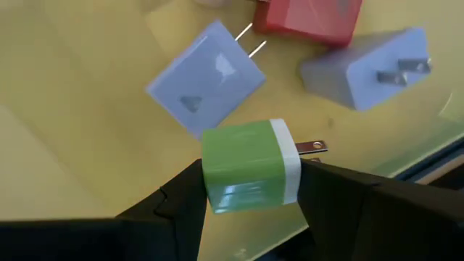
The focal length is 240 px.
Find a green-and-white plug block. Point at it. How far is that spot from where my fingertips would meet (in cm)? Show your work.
Where the fingertips would meet: at (253, 169), depth ~ 10.9 cm
Green-and-white plug block: at (246, 170), depth ~ 9.0 cm
Ahead = object depth - fingertip depth = 9.0 - 10.9 = -1.9 cm
Right of the fingertips ~ -0.4 cm
Down from the fingertips ~ -0.3 cm
Total distance = sqrt(ahead**2 + right**2 + down**2) = sqrt((-1.9)**2 + (-0.4)**2 + (-0.3)**2) = 2.0 cm
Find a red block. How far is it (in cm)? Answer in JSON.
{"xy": [308, 17], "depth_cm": 13.2}
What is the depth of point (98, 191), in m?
0.17
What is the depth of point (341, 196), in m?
0.07
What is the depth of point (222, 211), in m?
0.10
